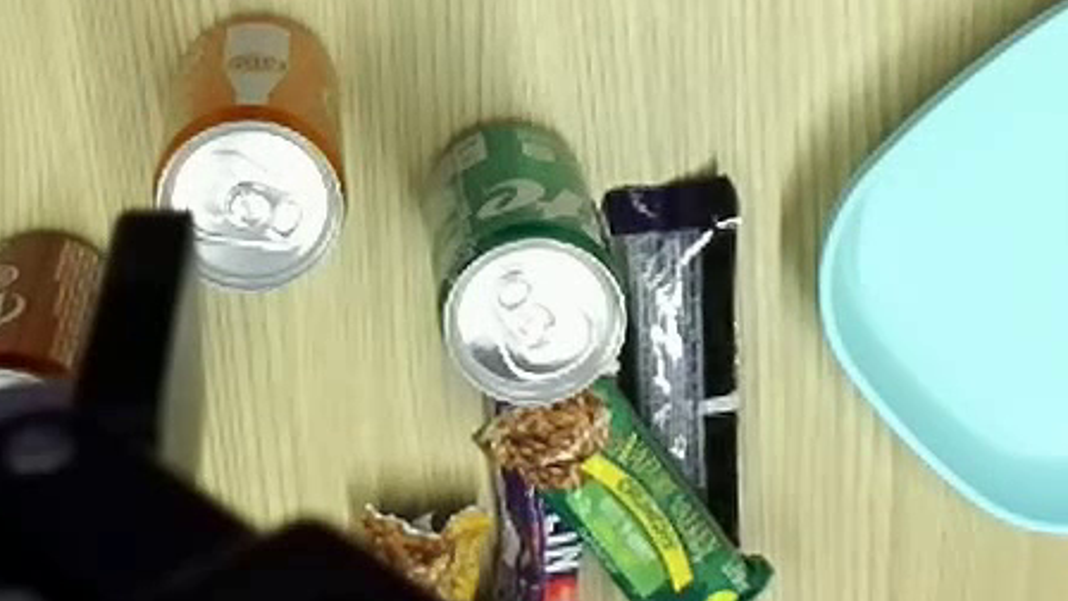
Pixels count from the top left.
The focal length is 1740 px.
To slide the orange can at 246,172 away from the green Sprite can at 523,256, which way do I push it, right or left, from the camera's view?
left
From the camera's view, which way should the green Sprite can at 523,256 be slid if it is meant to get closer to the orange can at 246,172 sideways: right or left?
left
